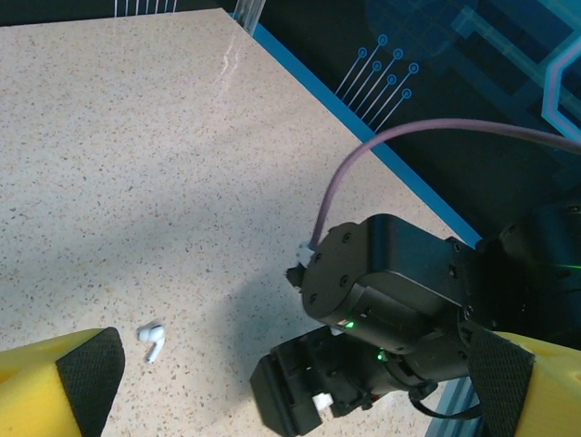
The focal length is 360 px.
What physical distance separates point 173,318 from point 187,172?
7.30 inches

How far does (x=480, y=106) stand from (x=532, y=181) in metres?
0.145

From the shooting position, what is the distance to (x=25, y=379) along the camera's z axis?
0.067 m

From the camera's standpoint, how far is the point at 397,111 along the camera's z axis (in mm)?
652

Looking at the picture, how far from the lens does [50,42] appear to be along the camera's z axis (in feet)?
1.544

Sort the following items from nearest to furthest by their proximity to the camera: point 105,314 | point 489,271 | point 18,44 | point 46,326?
point 489,271 → point 46,326 → point 105,314 → point 18,44

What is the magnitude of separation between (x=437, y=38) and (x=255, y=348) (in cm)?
53.1

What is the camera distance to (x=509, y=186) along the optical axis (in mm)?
591

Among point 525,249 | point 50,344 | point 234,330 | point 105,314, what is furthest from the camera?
point 234,330

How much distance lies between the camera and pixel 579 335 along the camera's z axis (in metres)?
0.147

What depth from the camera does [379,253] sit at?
0.550 feet

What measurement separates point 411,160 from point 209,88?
0.385 metres

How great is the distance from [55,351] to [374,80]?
0.673 metres

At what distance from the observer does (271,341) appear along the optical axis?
375 mm

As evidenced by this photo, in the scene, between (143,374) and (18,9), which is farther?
(18,9)

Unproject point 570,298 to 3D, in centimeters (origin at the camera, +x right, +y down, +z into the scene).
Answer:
(12.0, 3.4, 15.3)

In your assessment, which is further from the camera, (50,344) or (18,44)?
(18,44)

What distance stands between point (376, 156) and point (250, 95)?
24.7 cm

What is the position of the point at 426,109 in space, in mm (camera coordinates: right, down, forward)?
(235, -187, 619)

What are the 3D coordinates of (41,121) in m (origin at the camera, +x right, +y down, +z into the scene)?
(-0.282, -0.110, 0.403)

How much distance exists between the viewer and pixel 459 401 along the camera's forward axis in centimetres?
43.1

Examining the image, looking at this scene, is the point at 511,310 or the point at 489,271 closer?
the point at 511,310

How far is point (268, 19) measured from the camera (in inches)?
29.11
